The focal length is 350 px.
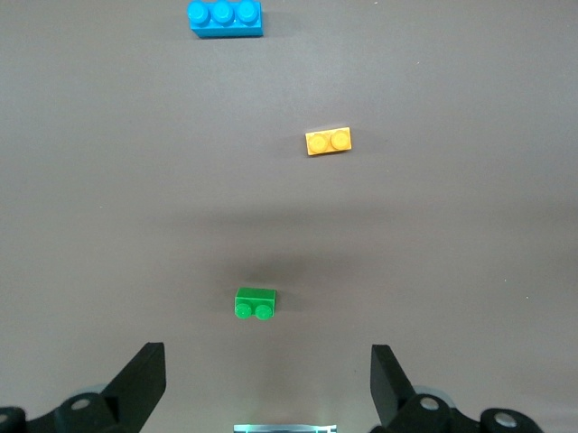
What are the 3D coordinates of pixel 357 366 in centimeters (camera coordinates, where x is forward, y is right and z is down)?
(63.0, 11.8, 26.5)

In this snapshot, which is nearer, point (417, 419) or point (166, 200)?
point (417, 419)

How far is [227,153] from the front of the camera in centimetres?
53.5

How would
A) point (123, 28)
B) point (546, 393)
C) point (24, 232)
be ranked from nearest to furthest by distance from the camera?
point (123, 28) < point (24, 232) < point (546, 393)

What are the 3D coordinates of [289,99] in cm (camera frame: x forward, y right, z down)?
(51.6, -0.4, -17.8)

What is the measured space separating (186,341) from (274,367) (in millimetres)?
163

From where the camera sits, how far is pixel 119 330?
0.611m

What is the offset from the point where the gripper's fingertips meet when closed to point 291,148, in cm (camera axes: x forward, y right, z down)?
(36.9, 0.9, -17.2)

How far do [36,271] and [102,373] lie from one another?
21.9 cm

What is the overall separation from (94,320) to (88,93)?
378 millimetres

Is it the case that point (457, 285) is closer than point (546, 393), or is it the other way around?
point (457, 285)

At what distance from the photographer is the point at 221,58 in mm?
502

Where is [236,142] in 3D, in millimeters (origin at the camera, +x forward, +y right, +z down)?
(532, -85, -118)

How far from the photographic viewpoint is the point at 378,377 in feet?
0.464

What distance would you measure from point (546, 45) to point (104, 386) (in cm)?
91.3

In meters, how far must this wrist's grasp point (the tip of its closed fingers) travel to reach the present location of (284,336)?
0.471

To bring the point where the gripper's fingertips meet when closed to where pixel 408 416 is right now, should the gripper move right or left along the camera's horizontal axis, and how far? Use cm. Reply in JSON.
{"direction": "right", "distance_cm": 4.5}

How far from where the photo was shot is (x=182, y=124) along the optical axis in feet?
1.721

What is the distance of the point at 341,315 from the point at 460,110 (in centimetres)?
37.7

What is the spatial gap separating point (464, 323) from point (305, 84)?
48.2 centimetres

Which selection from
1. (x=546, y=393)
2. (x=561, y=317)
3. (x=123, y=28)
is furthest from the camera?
(x=546, y=393)

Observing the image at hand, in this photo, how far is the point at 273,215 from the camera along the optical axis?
1.834 ft

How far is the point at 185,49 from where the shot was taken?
0.498 meters

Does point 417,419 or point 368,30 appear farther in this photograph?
point 368,30

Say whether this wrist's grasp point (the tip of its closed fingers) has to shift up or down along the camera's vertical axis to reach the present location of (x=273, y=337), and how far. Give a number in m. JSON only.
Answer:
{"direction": "down", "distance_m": 0.145}

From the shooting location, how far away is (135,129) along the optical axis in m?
0.526

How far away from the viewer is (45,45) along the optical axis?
49.6 centimetres
